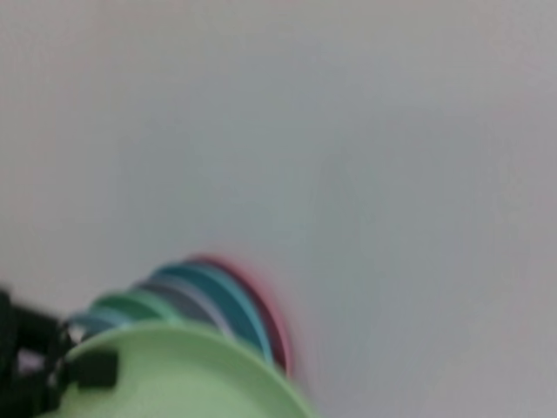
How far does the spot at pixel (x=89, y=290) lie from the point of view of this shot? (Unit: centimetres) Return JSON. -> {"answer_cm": 69}
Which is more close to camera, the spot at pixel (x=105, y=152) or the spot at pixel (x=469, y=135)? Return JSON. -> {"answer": "spot at pixel (x=469, y=135)"}
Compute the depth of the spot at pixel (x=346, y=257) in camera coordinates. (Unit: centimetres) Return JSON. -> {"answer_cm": 50}
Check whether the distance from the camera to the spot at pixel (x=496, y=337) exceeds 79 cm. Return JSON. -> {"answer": false}
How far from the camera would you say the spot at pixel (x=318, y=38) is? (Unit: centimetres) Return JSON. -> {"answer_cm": 49}
